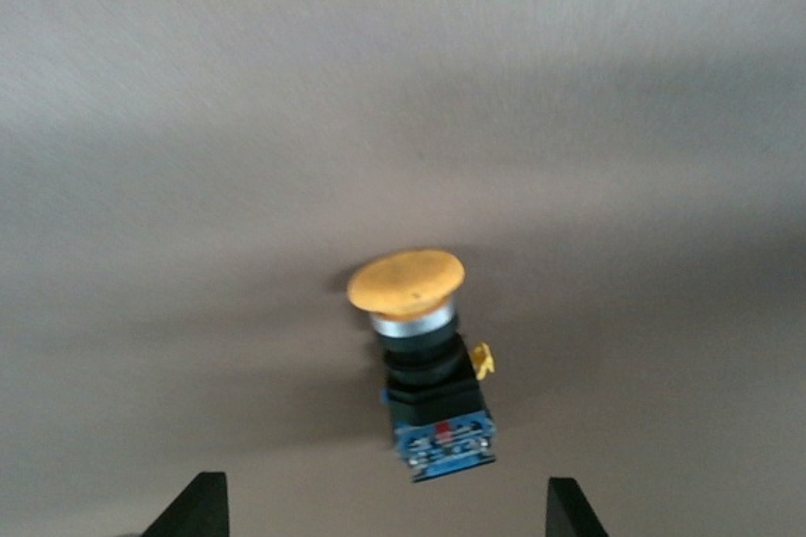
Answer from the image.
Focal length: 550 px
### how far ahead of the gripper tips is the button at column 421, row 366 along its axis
About 1.8 centimetres along the axis.

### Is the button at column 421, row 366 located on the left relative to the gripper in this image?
no

